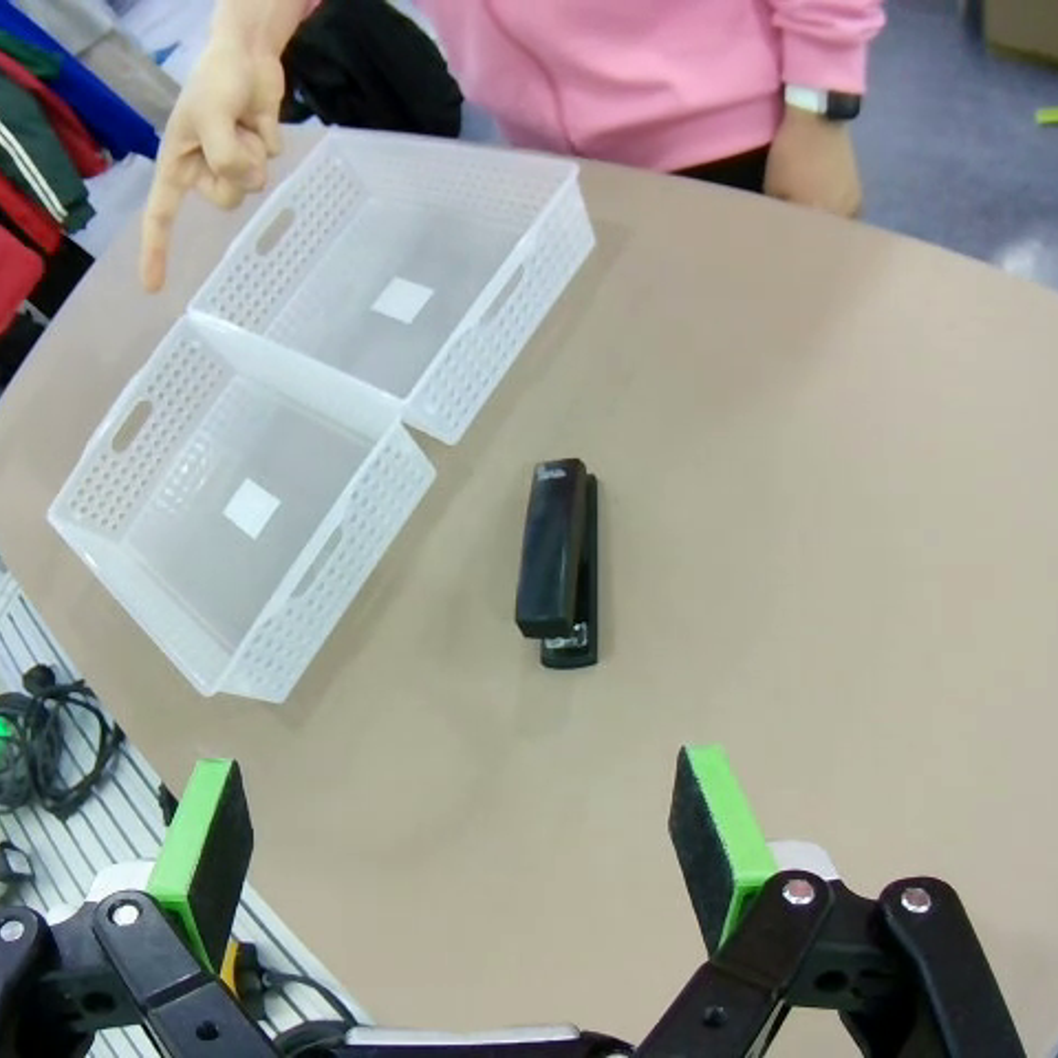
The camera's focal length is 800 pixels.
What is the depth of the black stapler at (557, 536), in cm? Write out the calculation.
Actual size ≈ 11.7 cm
Opposite edges: (557, 461), (557, 666)
Size in the image = 666 − 461 = 205 px
Depth = focal length × actual size / size in the image = 800 × 11.7 / 205 = 45.7 cm
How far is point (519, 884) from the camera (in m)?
0.41
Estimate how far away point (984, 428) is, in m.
0.38
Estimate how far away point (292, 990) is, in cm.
58.3
